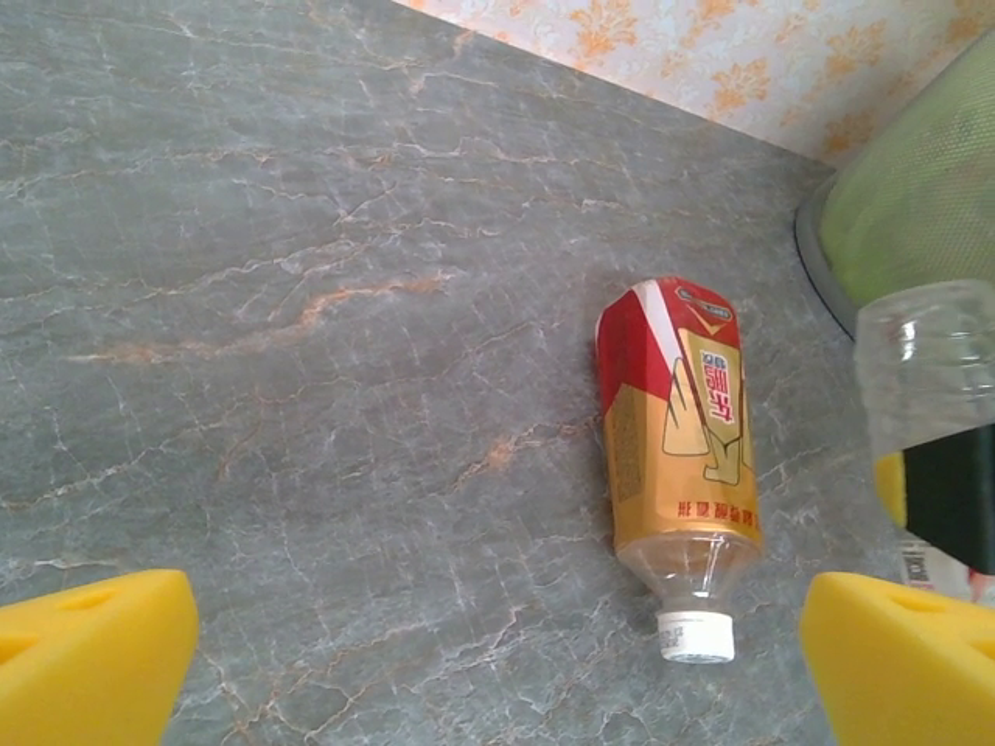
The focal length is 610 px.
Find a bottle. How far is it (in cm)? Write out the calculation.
Location: (678, 449)
Opposite edges: (662, 279), (699, 662)
Span in pixels = √((699 − 662)² + (662 − 279)²) = 385 px
Real span ≈ 18.1 cm
Distance = focal length × real span / span in pixels = 610 × 18.1 / 385 = 28.7 cm
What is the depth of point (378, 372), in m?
0.29
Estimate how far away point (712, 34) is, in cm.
49.0
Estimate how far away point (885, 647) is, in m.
0.08
